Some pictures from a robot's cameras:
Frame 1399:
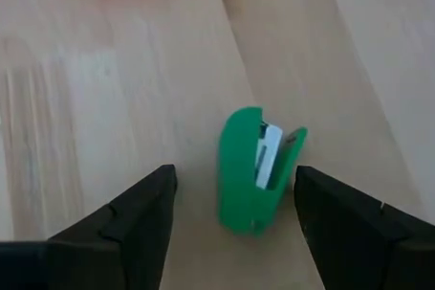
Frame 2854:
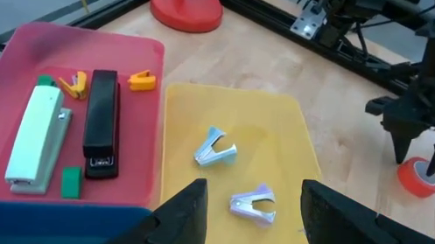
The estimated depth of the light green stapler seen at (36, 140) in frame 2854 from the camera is 29.5 centimetres.
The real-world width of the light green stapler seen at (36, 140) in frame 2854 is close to 4.9 centimetres.
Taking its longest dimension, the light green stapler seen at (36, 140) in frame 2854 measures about 12.2 centimetres.
